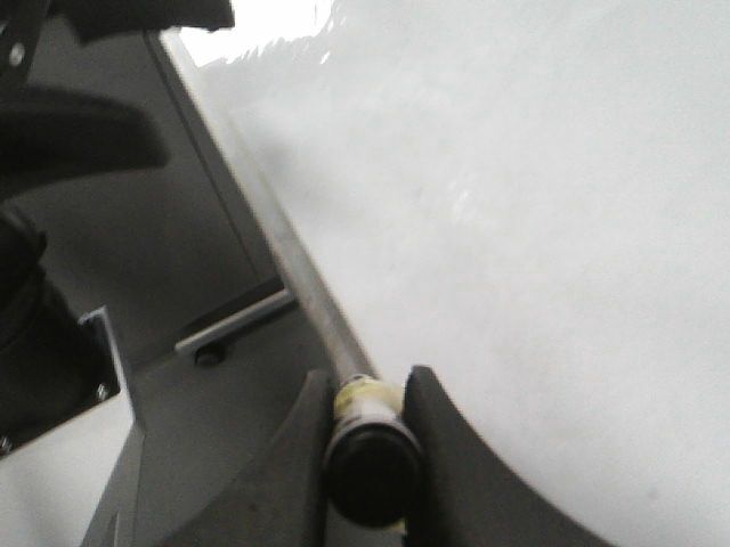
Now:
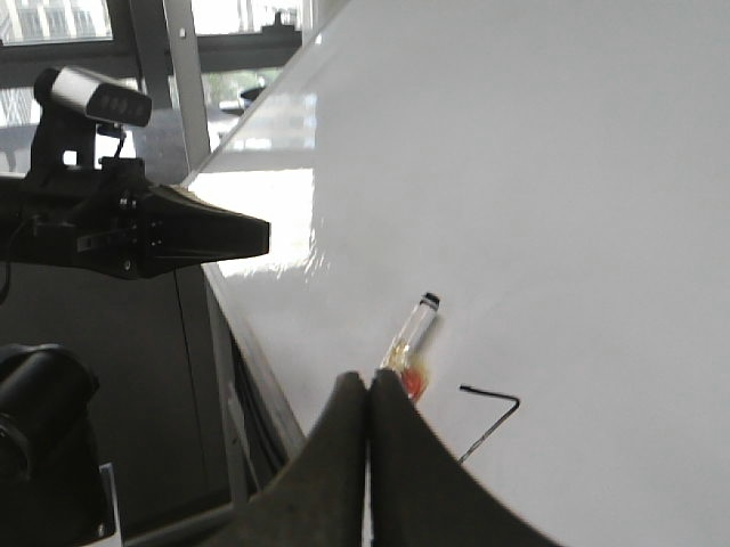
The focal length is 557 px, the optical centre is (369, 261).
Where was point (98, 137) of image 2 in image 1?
out of view
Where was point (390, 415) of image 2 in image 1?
on the gripper
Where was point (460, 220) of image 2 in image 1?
out of view
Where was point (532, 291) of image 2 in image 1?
out of view
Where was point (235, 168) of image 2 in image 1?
out of view
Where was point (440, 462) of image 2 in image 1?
on the gripper
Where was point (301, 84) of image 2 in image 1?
out of view
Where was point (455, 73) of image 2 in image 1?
out of view
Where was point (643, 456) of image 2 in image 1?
out of view
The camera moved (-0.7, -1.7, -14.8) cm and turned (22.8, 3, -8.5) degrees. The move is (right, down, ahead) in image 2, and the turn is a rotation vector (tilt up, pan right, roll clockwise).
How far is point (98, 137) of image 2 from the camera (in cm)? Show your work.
Match in image 1: out of view, so can't triangulate
Depth by eye ≈ 34.4 cm
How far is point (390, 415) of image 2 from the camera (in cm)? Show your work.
Match in image 1: it moves with the camera, so can't triangulate
Depth by eye ≈ 9.1 cm
